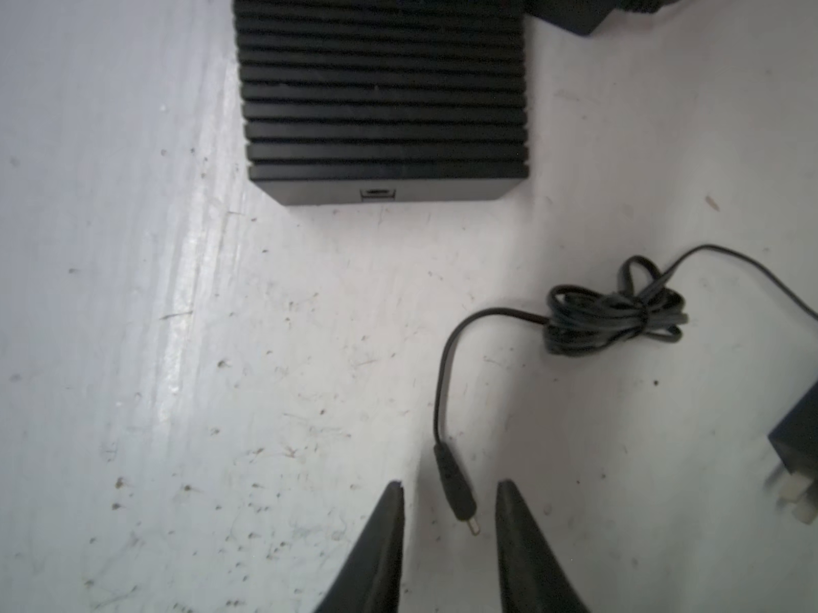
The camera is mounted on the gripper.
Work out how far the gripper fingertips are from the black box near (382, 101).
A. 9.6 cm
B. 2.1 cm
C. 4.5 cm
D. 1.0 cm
A. 9.6 cm

